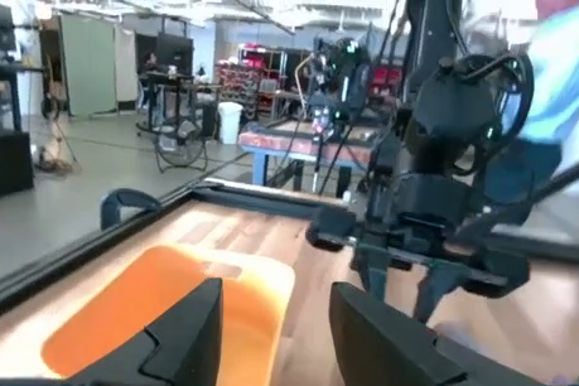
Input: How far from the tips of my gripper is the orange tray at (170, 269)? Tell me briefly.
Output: About 30.0 cm.
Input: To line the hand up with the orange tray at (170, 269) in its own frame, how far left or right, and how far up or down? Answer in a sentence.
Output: Move 8.6 cm left and 11.4 cm down.
